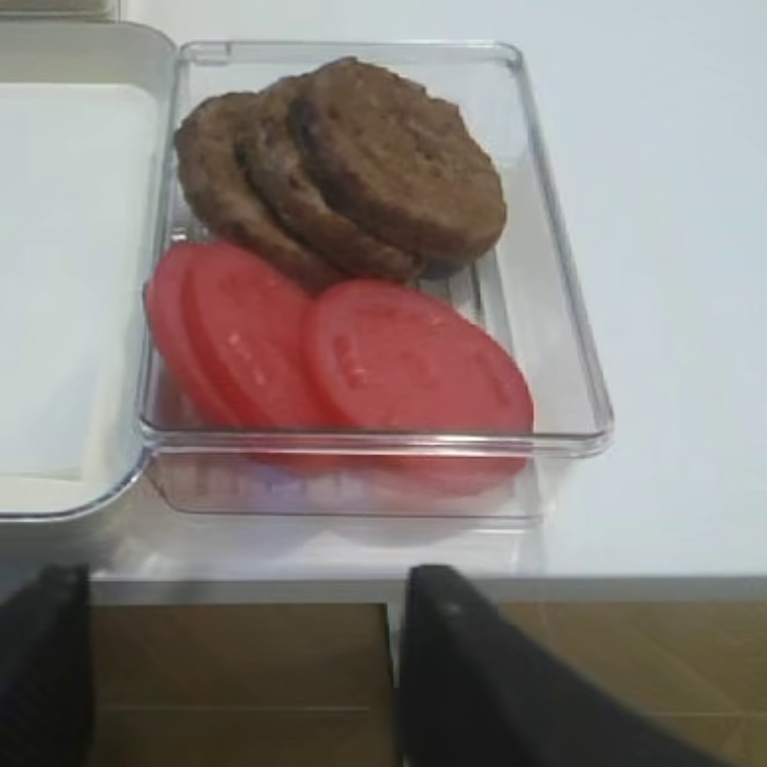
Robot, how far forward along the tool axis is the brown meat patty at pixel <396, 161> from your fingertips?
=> roughly 24.2 centimeters
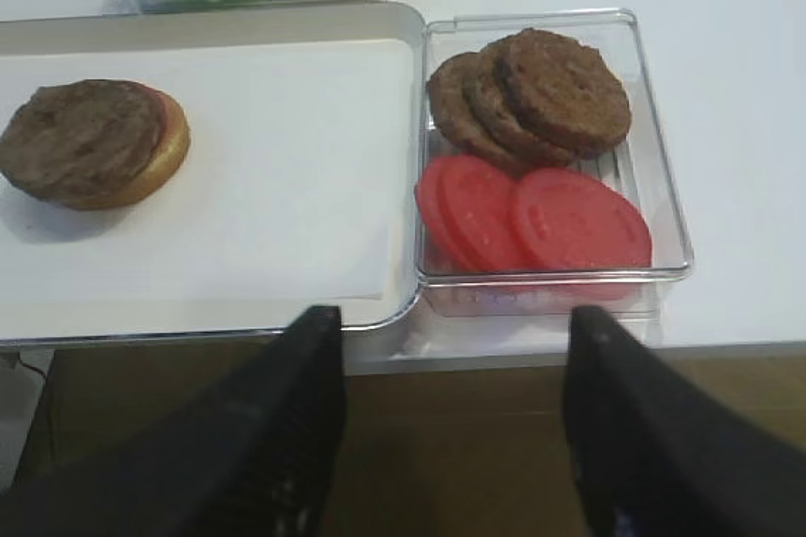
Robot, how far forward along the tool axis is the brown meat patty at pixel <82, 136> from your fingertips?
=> roughly 28.9 centimeters
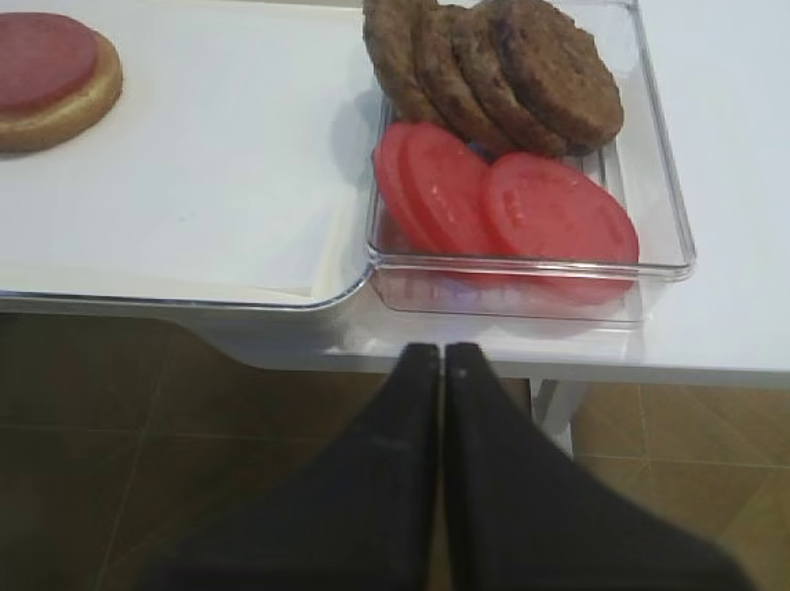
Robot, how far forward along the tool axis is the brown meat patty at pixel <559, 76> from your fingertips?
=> roughly 24.1 centimeters
